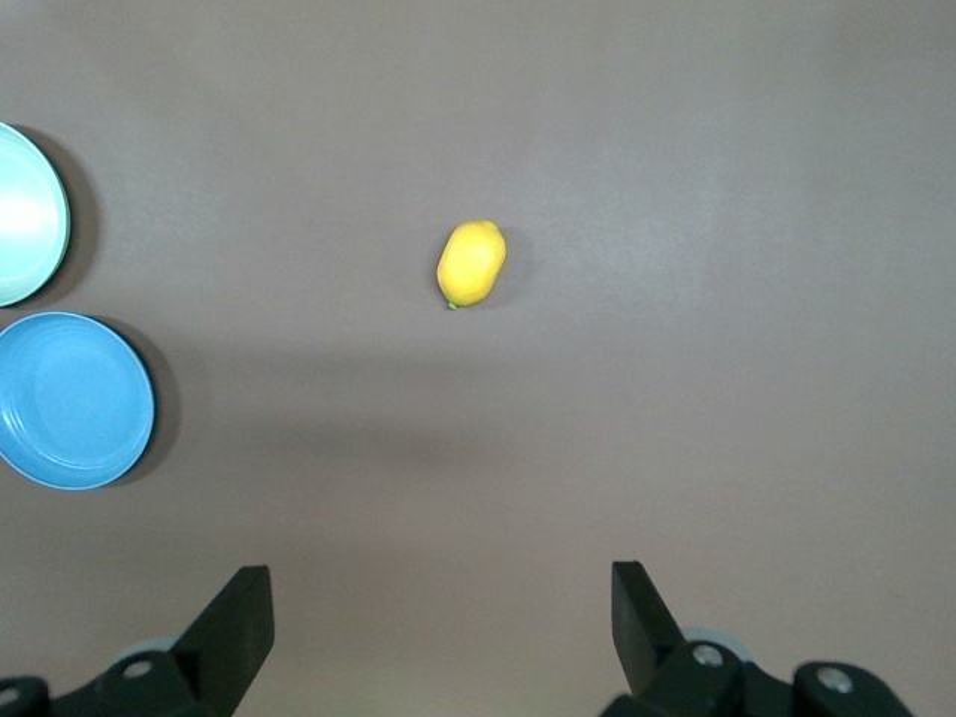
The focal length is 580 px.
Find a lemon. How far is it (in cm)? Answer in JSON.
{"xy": [475, 250], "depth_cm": 53.4}
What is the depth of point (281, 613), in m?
0.67
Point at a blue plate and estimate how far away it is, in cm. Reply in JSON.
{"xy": [78, 407], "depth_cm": 63.5}
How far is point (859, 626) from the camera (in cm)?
62.9
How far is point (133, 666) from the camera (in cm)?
10.2
